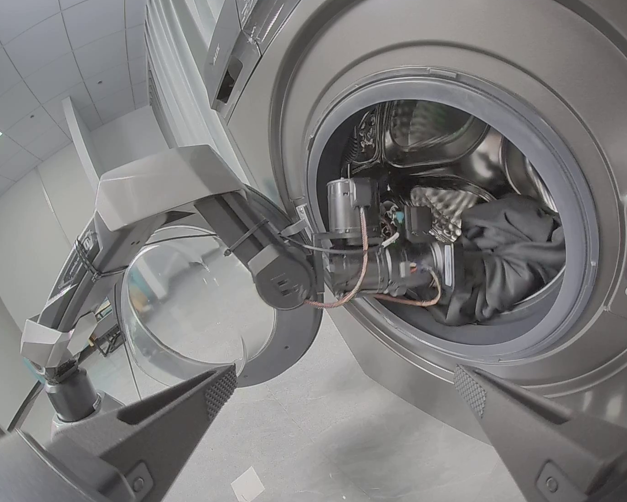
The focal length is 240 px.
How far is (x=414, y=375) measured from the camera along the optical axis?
376mm

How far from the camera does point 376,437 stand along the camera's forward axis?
0.46 m

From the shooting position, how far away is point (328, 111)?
207 mm

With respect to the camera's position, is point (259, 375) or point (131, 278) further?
point (259, 375)

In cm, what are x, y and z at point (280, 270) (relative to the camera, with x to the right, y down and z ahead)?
(-3.1, 1.8, 21.7)

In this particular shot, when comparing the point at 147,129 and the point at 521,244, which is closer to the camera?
the point at 521,244

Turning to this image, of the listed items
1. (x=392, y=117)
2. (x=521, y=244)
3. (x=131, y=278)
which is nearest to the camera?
(x=521, y=244)

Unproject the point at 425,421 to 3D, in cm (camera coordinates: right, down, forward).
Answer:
(24.9, 40.0, 43.4)

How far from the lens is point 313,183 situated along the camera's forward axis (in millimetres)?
290

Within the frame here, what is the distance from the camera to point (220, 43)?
26.5cm

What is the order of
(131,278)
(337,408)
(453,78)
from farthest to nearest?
(337,408), (131,278), (453,78)

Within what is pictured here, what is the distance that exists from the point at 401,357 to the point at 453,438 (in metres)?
0.26

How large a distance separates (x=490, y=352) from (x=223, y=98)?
521 mm

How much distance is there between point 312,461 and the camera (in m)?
0.47

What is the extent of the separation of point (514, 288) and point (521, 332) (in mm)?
60

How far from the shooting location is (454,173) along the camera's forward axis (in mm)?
403

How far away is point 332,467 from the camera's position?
1.442 feet

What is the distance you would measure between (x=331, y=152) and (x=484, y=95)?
0.574 feet

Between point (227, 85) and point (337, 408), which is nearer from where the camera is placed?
point (227, 85)

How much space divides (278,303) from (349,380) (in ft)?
1.88

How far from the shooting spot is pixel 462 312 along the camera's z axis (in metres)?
0.27

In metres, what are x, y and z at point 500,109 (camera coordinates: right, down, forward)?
(0.107, -0.084, 0.099)

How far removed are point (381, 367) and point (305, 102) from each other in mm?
524
